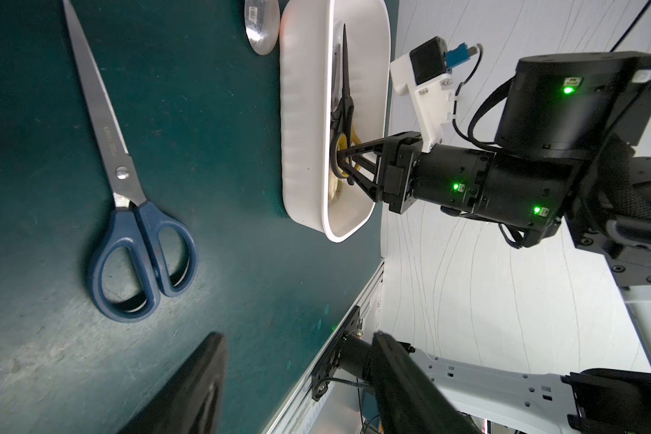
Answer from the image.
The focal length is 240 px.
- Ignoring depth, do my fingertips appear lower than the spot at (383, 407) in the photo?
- no
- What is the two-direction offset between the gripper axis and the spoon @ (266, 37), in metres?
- left 0.030 m, up 0.119 m
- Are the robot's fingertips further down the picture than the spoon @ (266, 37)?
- yes
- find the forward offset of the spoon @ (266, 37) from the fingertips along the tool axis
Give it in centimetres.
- around 19.0 cm
